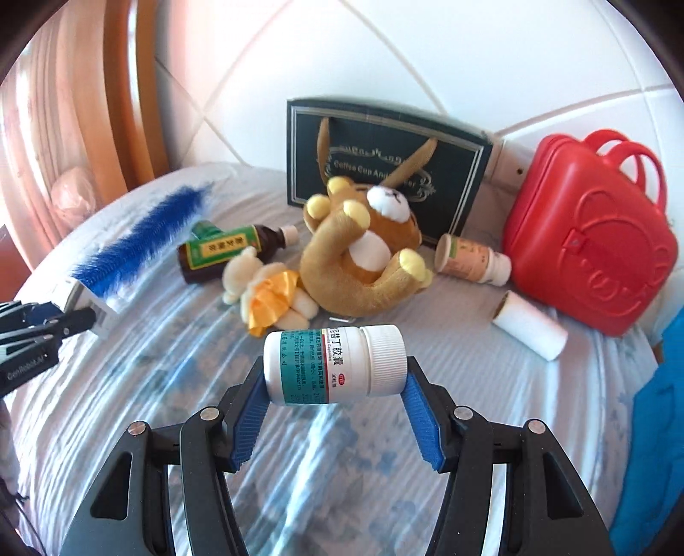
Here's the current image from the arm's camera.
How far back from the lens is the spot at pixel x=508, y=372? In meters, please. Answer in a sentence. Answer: The estimated depth of the spot at pixel x=508, y=372 from the camera is 0.227 meters.
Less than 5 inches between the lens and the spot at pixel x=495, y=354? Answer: no
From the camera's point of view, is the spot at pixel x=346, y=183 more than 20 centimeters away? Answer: yes
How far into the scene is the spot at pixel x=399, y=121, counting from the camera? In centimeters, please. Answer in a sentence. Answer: In this image, the depth of the spot at pixel x=399, y=121 is roughly 25.9 centimeters.
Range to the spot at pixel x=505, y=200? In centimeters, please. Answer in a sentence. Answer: Measured from the camera, the spot at pixel x=505, y=200 is 36.1 centimeters away.
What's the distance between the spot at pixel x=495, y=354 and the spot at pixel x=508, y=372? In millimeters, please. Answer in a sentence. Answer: The Euclidean distance from the spot at pixel x=495, y=354 to the spot at pixel x=508, y=372 measures 25 millimeters.
